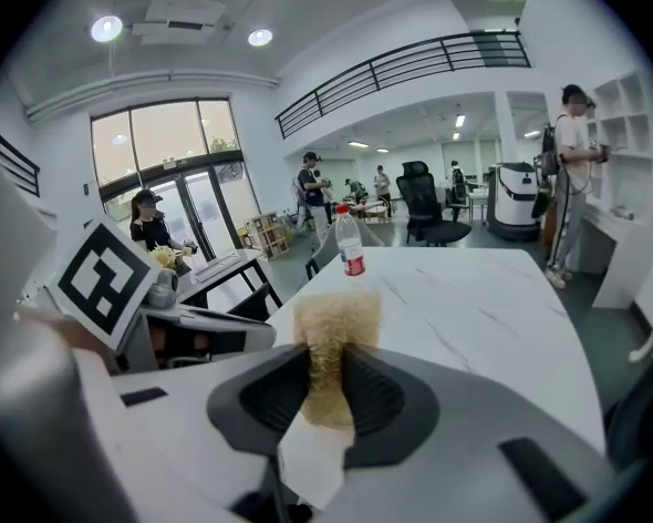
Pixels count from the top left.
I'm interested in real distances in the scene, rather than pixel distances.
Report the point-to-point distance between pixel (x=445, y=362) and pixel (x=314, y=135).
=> 4.73 metres
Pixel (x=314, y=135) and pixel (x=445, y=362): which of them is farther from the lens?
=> pixel (x=314, y=135)
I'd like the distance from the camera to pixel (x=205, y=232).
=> 3.40 metres
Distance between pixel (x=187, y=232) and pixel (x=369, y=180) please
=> 5.45 metres
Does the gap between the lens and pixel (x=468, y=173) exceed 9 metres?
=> no
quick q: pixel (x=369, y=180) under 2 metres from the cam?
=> no
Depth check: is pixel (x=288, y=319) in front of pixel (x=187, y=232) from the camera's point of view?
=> yes
